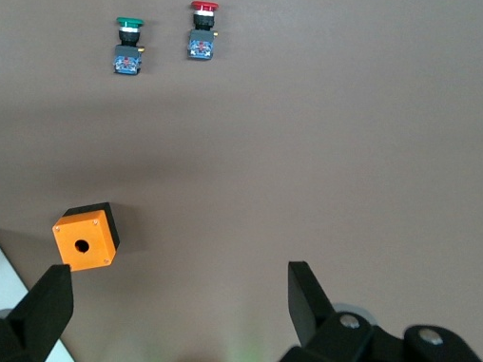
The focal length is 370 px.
- What's the depth to the orange box? Reply in plain English.
- I'd estimate 21.6 in.
- Depth to the red cap, please. Reply in plain English.
- Somewhere near 20.0 in.
- the orange box, width
Reply in plain English.
- 3.6 in
- Estimate, in the real 3D scene, the distance from the red cap near 209,6 to the orange box near 85,233. Reply in plain English.
- Just about 14.8 in.
